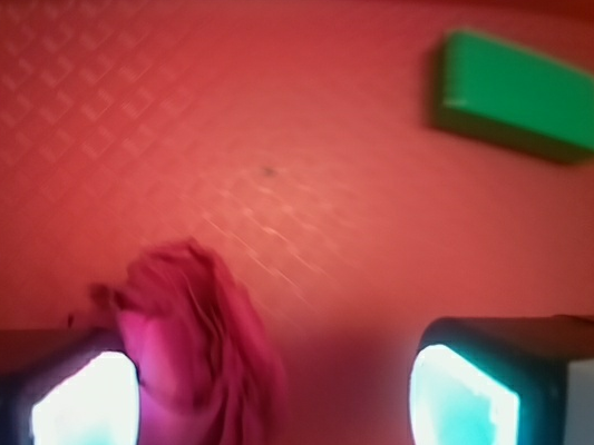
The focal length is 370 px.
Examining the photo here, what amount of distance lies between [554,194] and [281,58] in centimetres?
12.0

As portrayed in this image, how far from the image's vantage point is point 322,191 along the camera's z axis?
0.130 meters

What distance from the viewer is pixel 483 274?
13.7 centimetres

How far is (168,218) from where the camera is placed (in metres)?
0.117

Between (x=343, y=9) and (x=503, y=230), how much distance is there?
104 mm

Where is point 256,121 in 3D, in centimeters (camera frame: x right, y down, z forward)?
(-1.4, -3.5, 12.8)

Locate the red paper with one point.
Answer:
[200,349]

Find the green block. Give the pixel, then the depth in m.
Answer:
(521,92), 0.135 m

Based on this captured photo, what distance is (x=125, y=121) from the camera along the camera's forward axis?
4.67 inches

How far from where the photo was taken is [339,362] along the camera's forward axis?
0.122 metres

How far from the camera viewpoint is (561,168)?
0.495 ft

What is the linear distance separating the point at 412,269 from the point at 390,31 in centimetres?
9.2

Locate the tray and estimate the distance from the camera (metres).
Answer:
(149, 116), 0.121 metres

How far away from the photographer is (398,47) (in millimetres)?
144

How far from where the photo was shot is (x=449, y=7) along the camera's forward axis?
0.489ft

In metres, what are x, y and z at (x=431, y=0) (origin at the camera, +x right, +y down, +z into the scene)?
(0.055, -0.090, 0.147)

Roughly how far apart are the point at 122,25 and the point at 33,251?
84 millimetres
